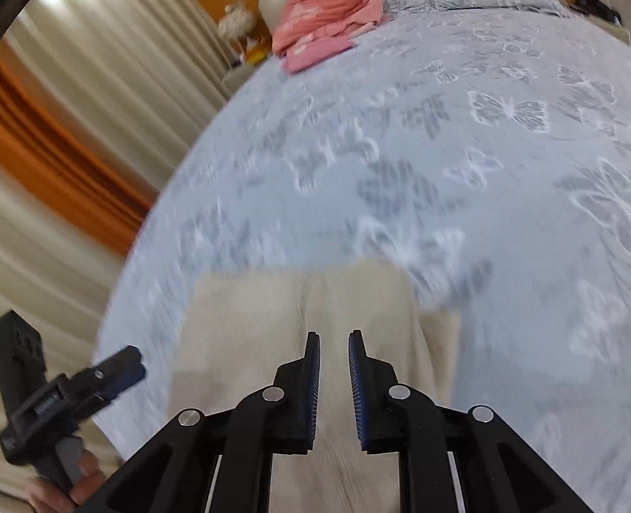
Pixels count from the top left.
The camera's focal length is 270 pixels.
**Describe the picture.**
A black two-jawed gripper is over a bed with a pale butterfly-patterned cover and a beige cloth on it, with a second gripper held by a hand at the left, pink fabric at the far end and cream and orange curtains beside the bed.

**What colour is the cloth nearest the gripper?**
Beige

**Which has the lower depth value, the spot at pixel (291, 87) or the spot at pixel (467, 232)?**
the spot at pixel (467, 232)

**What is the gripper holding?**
Nothing; its jaws are open

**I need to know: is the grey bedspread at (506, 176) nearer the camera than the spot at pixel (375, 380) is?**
no

